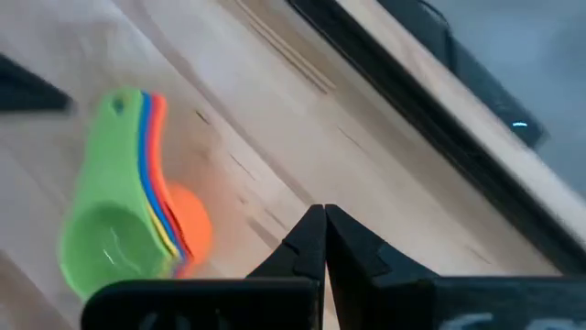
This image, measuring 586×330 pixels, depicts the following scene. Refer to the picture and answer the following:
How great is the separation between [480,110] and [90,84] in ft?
0.986

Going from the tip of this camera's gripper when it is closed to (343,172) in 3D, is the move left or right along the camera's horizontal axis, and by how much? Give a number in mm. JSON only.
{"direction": "right", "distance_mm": 23}

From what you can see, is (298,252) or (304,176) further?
(304,176)

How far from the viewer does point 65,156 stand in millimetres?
249

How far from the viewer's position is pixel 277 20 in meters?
0.223

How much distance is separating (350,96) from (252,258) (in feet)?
0.476

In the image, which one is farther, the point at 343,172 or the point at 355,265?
the point at 343,172

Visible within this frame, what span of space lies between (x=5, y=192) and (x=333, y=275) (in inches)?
12.39

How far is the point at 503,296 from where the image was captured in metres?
0.035

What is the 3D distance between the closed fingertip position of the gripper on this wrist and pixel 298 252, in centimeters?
4.2

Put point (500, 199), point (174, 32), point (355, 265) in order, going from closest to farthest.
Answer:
1. point (355, 265)
2. point (500, 199)
3. point (174, 32)

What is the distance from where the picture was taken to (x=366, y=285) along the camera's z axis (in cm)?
6.1

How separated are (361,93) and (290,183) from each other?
85 millimetres

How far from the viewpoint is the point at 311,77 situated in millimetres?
222

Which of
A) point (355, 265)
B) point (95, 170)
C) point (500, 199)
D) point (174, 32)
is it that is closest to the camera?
point (355, 265)

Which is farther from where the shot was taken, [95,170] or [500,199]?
[500,199]

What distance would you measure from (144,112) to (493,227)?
0.248 m

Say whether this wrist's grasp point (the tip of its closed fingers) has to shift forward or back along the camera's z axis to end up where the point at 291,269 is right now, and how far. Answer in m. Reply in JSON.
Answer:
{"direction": "back", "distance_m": 0.048}

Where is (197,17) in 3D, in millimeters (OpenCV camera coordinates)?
(-80, -115, 231)

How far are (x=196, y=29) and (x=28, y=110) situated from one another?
124 millimetres

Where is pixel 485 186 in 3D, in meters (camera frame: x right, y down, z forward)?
(0.130, 0.015, 0.206)

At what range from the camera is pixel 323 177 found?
0.224 metres

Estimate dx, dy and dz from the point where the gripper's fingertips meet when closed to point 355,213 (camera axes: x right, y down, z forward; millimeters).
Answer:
(32, 17, 113)

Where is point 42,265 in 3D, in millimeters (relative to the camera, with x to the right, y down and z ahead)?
(-223, 86, 255)

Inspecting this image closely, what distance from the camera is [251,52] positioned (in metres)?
0.227

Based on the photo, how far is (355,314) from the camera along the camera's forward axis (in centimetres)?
6.9

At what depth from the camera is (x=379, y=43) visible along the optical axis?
20.2 cm
